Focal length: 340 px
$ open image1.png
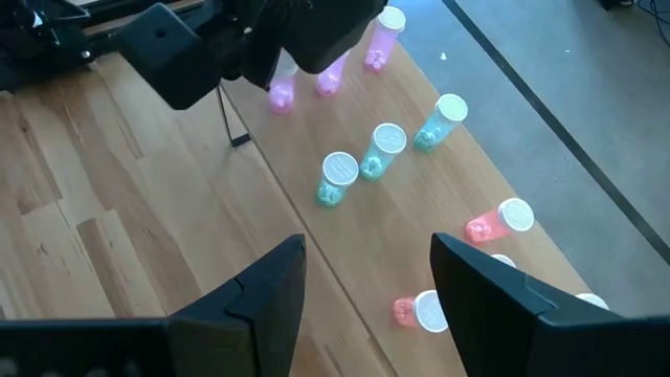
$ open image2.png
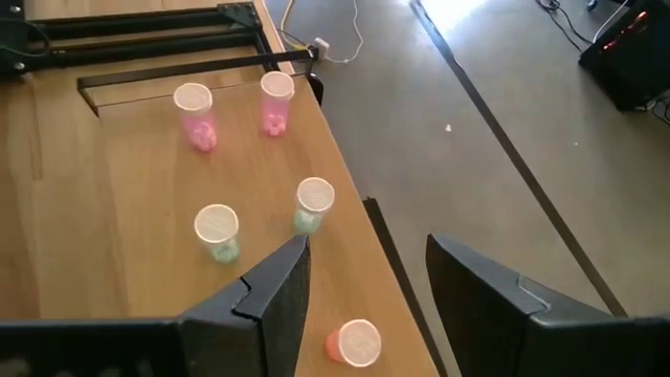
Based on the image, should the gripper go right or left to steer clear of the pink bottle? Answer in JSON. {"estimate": "right"}
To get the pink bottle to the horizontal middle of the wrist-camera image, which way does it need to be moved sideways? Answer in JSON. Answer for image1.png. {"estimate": "left"}
